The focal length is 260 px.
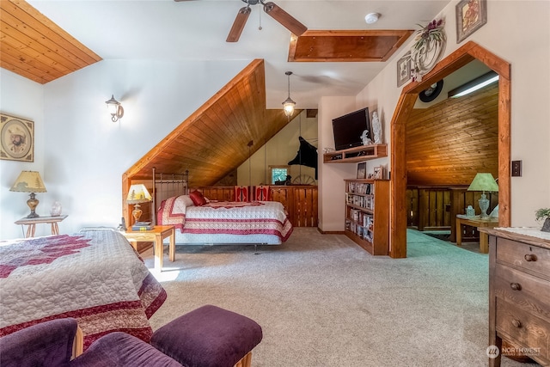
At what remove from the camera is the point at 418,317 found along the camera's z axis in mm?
2137

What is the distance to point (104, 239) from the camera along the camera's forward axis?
2100mm

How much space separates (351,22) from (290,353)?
3.22 meters

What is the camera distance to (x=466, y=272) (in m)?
3.18

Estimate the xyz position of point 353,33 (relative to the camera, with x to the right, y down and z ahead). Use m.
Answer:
(0.94, -1.78, 3.10)

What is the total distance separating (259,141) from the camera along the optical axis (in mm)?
8102

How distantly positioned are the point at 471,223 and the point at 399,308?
113 inches

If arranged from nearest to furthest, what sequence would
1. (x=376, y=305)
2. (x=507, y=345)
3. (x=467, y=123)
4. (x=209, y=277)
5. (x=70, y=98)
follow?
1. (x=507, y=345)
2. (x=376, y=305)
3. (x=209, y=277)
4. (x=70, y=98)
5. (x=467, y=123)

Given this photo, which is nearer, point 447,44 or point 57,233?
point 447,44

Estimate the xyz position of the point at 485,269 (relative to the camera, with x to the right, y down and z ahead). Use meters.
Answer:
(2.64, 1.07, 3.24)

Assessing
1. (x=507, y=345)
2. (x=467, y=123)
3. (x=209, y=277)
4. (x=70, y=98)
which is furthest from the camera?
(x=467, y=123)

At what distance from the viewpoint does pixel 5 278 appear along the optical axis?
4.31ft

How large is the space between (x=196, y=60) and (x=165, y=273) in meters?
2.98

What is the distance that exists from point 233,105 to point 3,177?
3.16 m

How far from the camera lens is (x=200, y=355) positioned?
1115mm

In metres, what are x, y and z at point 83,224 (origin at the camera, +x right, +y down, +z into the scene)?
(-2.79, 0.60, 3.79)

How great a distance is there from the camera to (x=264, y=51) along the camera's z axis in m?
3.47

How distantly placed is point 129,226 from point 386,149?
4.00 metres

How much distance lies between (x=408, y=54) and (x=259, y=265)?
11.2 ft

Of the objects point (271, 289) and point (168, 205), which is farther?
point (168, 205)

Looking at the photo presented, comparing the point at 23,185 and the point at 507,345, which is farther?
the point at 23,185

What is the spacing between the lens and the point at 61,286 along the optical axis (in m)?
1.37

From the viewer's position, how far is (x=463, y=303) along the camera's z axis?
2.36m
